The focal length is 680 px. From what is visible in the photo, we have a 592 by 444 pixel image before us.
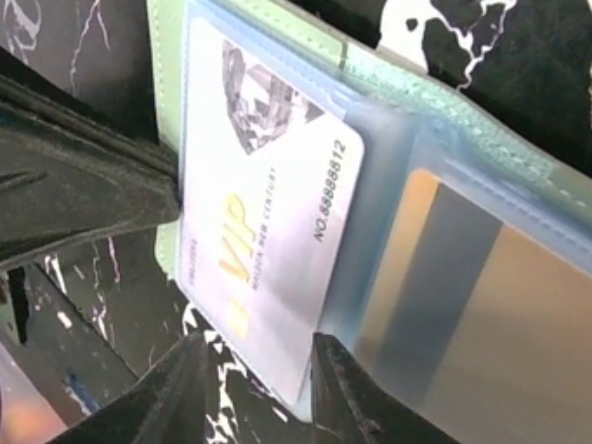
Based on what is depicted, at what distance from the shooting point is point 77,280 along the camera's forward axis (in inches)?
11.62

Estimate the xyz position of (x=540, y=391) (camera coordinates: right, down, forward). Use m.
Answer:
(0.041, 0.029, 0.115)

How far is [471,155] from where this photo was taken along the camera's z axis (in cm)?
11.2

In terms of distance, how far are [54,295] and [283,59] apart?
24.7cm

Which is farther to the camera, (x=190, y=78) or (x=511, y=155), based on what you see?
(x=190, y=78)

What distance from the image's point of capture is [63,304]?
1.098 ft

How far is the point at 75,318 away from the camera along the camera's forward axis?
32.9 centimetres

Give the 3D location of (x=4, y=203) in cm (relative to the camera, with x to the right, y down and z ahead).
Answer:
(-7.5, -0.5, 17.3)

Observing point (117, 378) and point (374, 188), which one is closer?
point (374, 188)

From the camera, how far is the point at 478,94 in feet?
0.387

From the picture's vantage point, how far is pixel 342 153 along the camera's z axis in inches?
5.00

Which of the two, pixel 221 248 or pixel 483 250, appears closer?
pixel 483 250

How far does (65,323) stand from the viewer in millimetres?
342

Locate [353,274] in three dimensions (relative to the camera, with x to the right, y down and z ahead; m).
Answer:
(0.011, 0.011, 0.138)

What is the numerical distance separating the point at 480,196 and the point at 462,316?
0.93 inches

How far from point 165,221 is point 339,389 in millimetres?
87

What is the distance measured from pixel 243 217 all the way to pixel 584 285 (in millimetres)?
81

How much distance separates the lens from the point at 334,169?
0.130 metres

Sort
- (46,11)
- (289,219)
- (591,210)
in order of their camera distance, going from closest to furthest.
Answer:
(591,210) < (289,219) < (46,11)

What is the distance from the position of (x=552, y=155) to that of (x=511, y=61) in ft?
0.054

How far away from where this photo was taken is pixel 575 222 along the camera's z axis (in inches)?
4.04

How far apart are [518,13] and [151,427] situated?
0.082m

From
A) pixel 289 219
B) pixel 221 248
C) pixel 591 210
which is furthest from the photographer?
pixel 221 248
